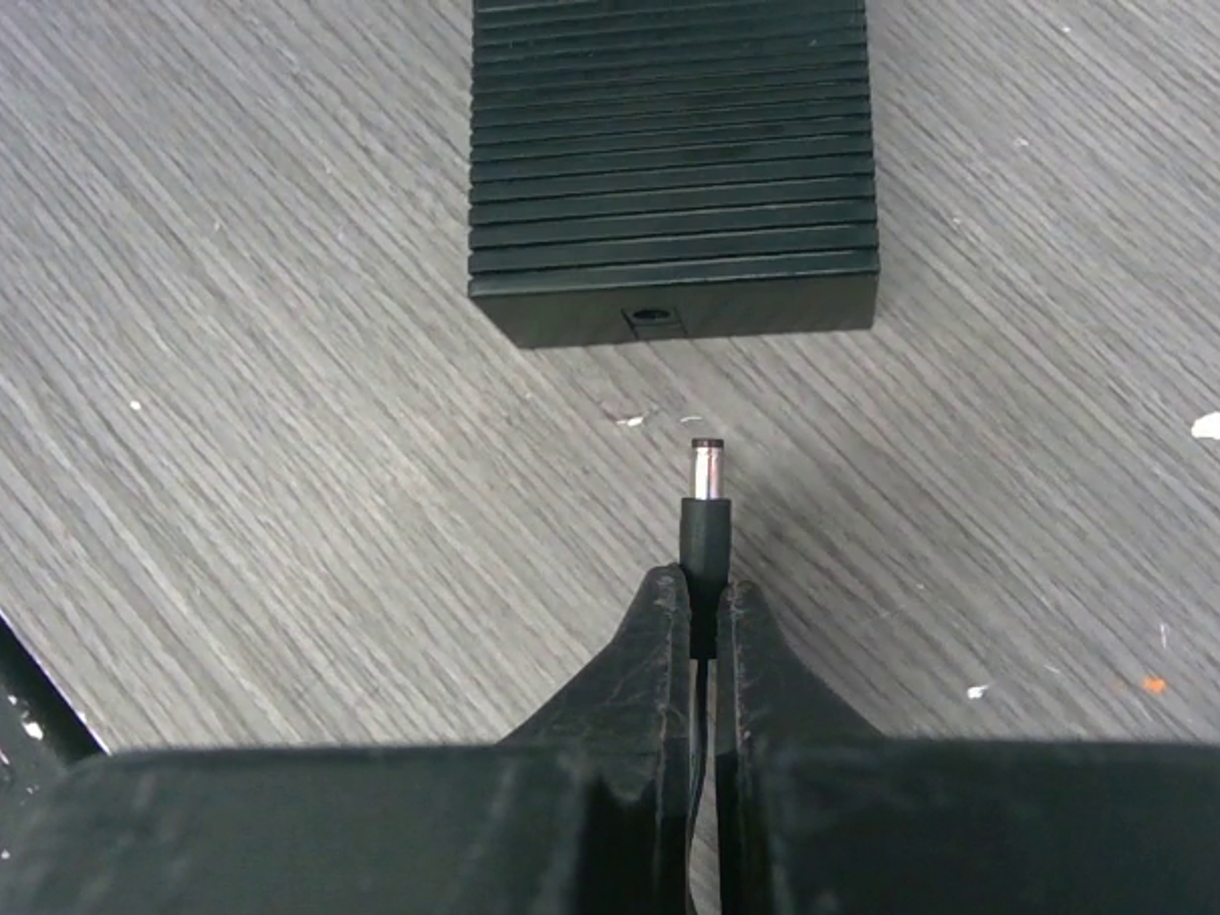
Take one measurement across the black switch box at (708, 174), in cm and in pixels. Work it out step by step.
True size ≈ 6.4 cm
Edges: (472, 174), (874, 174)
Size in pixels = 874 - 472 = 402 px
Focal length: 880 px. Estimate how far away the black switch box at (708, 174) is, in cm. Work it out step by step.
Distance = focal length * true size / size in pixels = 880 * 6.4 / 402 = 14.0 cm
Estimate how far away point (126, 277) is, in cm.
17.3
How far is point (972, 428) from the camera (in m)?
0.155
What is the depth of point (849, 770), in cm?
3.4
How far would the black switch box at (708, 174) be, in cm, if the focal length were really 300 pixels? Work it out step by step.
Distance = focal length * true size / size in pixels = 300 * 6.4 / 402 = 4.8 cm
